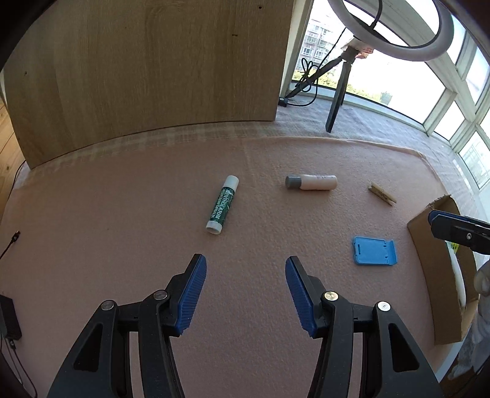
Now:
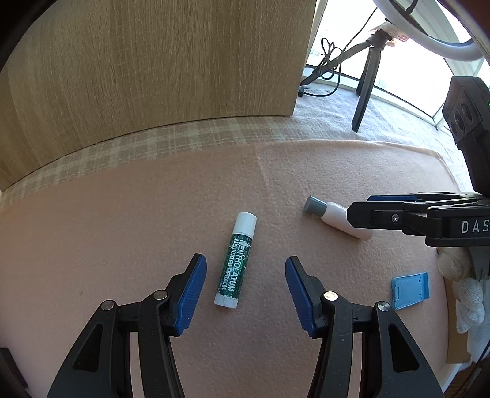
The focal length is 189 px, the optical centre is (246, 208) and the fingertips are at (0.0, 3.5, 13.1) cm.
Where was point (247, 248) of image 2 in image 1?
[231, 195]
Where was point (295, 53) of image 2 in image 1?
[274, 72]
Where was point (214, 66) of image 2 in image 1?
[216, 85]
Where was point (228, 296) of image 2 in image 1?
[215, 221]
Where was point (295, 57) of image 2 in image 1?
[274, 75]
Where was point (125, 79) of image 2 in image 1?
[154, 89]
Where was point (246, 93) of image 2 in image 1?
[239, 103]
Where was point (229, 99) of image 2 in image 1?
[226, 108]
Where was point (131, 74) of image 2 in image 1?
[158, 86]
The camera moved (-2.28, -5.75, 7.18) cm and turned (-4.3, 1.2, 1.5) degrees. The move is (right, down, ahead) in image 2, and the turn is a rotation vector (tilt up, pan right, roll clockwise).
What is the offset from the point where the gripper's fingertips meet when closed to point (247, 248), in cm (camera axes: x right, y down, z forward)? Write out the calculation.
Match in image 1: (231, 195)
Lens distortion: small
Without the rotation = (231, 195) rotated by (4.3, -1.2, -1.5) degrees = (226, 181)
Parallax in y = 181 - 248 = -67 px
Pixels from centre = 181 - 208 = -27 px
Depth = (focal length * move down - pixels from centre * move ahead) / parallax = (189 * (-5.75) - (-27) * 7.18) / (-67) = (-1086.75 - (-193.86)) / (-67) = -892.89 / (-67) = 13.3 cm
Right of the camera = (x - centre x) * depth / focal length = (247 - 246) * 13.3 / 189 = 0.1 cm
Down from the camera = (y - centre y) * depth / focal length = (248 - 208) * 13.3 / 189 = 2.8 cm
Offset = (right, down, depth) - fingertips = (0.1, 2.8, 13.3) - (0.0, 3.5, 13.1) = (0.1, -0.7, 0.2) cm
Would the fingertips close on that exact spot? yes
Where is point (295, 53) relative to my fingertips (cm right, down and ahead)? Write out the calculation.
Match in image 1: (274, 72)
Lens distortion: too large to triangulate
Depth ~ 15.6 cm
Right of the camera ~ 5.7 cm
Down from the camera ~ -17.9 cm
Offset = (right, down, depth) - fingertips = (5.7, -17.9, 15.6) - (0.0, 3.5, 13.1) = (5.7, -21.4, 2.5) cm
Would the fingertips close on that exact spot? no
